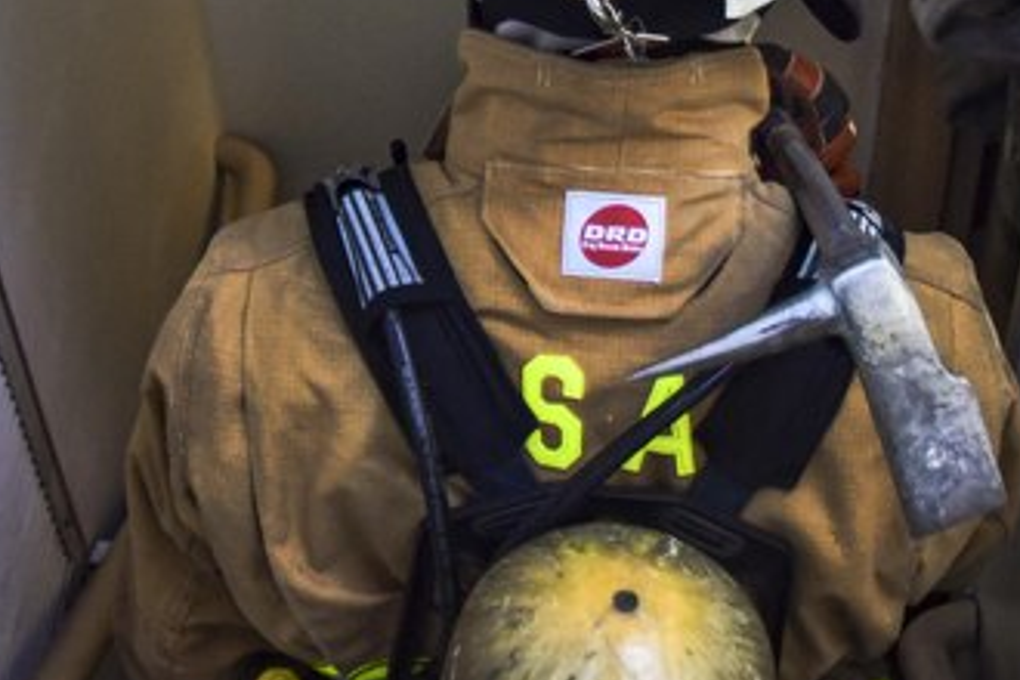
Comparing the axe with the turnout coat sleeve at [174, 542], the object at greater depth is the turnout coat sleeve.
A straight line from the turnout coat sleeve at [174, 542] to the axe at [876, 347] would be 0.48 m long.
